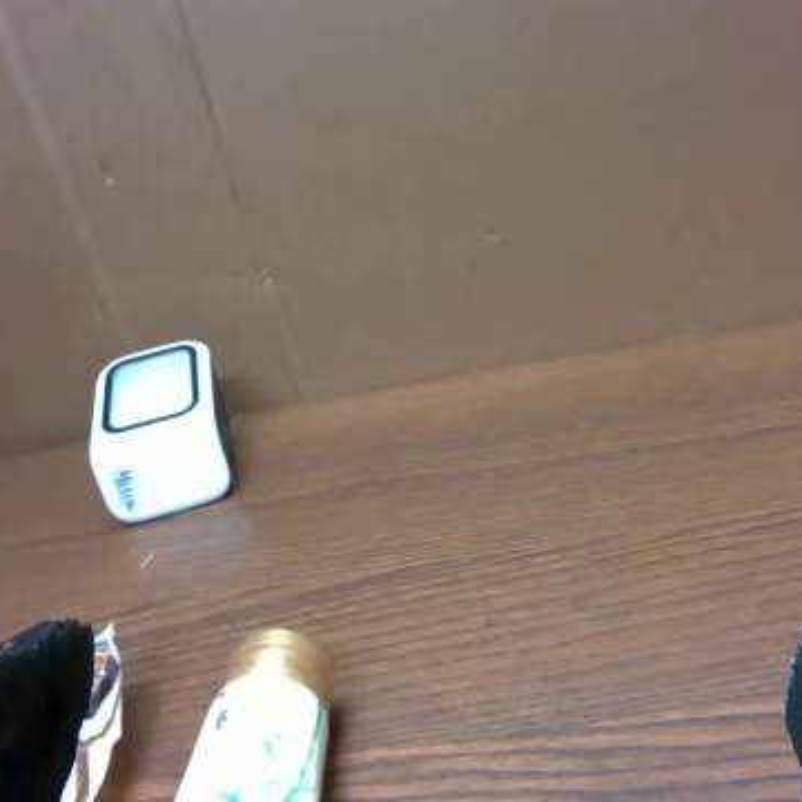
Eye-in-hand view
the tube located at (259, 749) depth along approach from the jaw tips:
0.116 meters
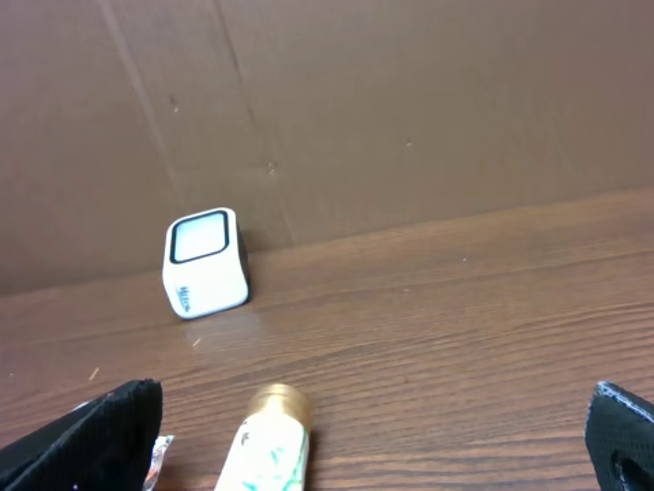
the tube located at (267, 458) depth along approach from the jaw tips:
0.116 meters
